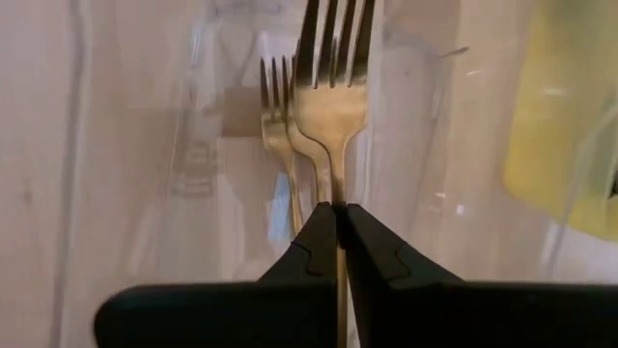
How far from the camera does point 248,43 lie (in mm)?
165

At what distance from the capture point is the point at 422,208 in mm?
199

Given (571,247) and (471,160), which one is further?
(571,247)

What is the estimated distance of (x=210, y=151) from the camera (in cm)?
17.0

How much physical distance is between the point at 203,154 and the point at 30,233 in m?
0.097

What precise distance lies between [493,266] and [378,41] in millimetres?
170

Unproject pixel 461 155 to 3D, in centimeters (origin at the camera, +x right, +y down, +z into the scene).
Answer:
(9.7, -1.3, 19.8)

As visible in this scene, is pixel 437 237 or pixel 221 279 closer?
pixel 221 279

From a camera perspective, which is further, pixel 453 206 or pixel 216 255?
pixel 453 206

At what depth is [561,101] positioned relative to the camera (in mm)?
203

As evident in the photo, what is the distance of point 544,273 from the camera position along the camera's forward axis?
224 millimetres

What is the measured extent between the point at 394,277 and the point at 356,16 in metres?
0.083

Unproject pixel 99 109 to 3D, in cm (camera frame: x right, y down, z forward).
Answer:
(-10.6, -3.3, 15.8)

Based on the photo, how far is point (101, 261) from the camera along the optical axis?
0.555ft

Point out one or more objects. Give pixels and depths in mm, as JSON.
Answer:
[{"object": "gold fork", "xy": [331, 92], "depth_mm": 102}]

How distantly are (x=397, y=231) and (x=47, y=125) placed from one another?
0.201m

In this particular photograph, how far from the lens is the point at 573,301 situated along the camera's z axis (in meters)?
0.034

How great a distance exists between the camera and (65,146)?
0.158 m
